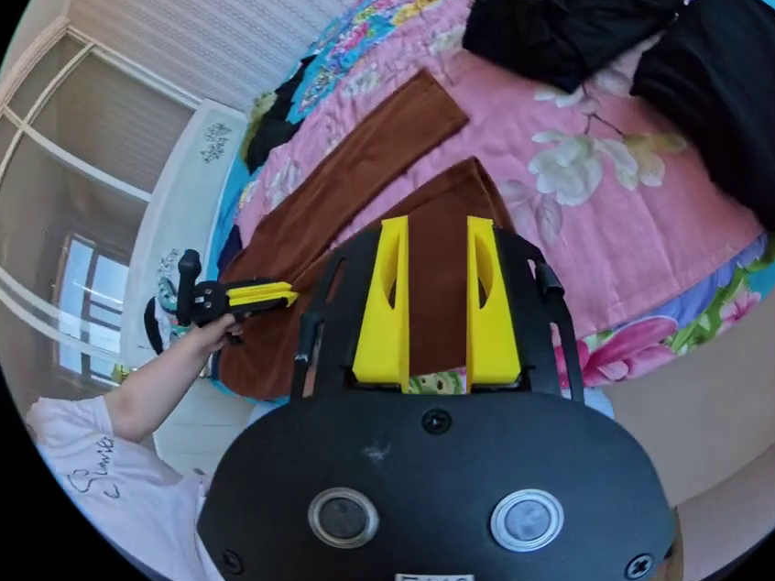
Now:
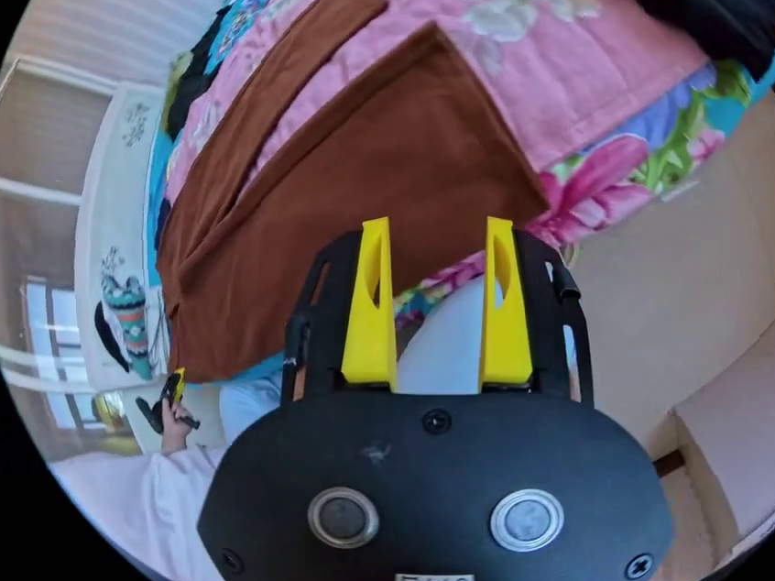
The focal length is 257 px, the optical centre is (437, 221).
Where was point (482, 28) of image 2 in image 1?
[546, 184]
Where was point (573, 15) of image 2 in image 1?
[636, 180]
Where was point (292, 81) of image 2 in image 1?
[369, 181]
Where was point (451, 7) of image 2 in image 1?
[519, 149]
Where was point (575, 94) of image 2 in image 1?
[620, 275]
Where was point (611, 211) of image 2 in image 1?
[634, 368]
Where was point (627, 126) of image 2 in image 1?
[662, 308]
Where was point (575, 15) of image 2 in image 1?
[638, 180]
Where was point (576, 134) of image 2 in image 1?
[613, 313]
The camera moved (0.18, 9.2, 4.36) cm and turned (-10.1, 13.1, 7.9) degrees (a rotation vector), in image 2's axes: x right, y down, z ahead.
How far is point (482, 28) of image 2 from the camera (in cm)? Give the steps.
Same point in image 1: (546, 184)
Lens distortion: too large to triangulate
Estimated depth ≈ 20.2 cm
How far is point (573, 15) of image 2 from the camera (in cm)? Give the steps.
Same point in image 1: (636, 180)
Lens distortion: too large to triangulate
Estimated depth ≈ 16.8 cm
